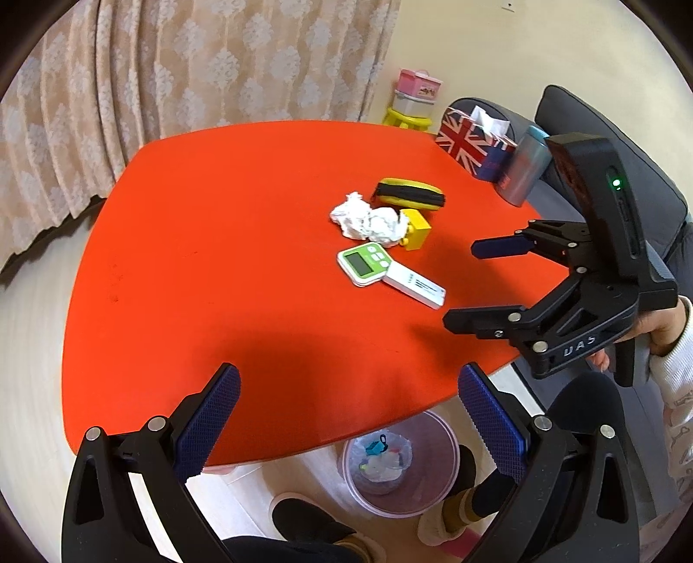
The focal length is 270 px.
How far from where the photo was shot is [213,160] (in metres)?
0.313

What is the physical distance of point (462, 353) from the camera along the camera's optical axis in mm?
210

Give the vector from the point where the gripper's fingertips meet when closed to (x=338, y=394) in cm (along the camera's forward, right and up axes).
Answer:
(4.1, -0.7, -3.3)

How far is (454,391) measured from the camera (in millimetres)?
188

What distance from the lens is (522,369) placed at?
29.12 inches

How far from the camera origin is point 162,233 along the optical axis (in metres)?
0.220

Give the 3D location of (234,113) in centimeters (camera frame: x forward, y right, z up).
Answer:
(86.4, -49.0, 76.7)

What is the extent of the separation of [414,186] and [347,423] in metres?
0.228

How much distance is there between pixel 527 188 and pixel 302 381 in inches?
19.59

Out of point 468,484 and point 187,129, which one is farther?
point 187,129

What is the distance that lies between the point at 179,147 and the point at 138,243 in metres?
0.242

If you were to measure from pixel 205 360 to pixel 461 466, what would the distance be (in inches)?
24.91

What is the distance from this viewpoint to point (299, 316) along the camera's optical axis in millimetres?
201

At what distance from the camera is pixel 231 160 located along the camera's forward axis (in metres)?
0.319

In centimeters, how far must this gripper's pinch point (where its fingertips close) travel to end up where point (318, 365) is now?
5.8

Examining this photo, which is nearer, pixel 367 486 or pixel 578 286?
pixel 578 286

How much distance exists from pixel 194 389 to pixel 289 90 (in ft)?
4.063

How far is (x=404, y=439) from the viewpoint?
53.5 centimetres

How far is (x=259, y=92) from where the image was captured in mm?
856

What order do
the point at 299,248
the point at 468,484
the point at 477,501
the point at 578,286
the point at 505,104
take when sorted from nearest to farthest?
1. the point at 578,286
2. the point at 299,248
3. the point at 477,501
4. the point at 468,484
5. the point at 505,104

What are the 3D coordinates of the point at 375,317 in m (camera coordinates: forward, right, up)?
(0.215, 0.021, -0.019)

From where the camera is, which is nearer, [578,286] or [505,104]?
[578,286]

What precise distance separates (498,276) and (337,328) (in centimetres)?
20.9

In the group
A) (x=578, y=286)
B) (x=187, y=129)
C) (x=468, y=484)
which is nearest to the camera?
(x=578, y=286)

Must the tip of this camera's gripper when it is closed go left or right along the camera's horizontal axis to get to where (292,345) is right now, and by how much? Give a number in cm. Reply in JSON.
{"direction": "left", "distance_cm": 4.1}

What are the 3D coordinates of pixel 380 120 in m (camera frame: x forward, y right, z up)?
(1.403, 0.192, 1.082)

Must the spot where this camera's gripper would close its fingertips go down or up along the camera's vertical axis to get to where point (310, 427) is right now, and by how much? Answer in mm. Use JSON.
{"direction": "down", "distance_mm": 51}
